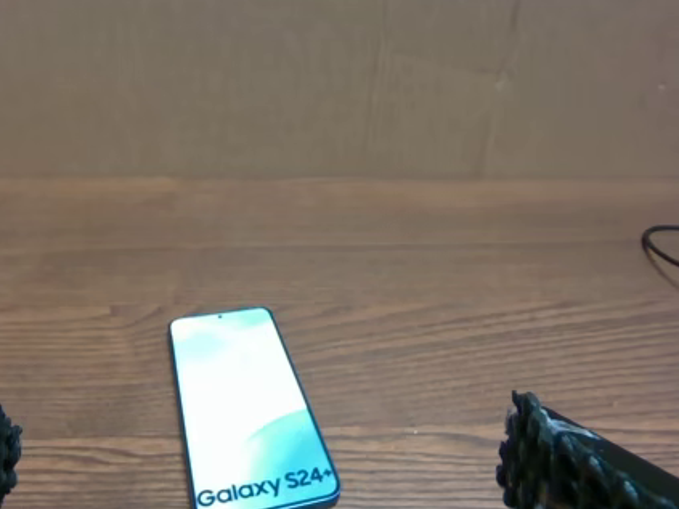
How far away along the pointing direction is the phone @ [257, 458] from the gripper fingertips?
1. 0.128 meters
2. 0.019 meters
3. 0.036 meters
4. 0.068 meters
1. 0.128 meters
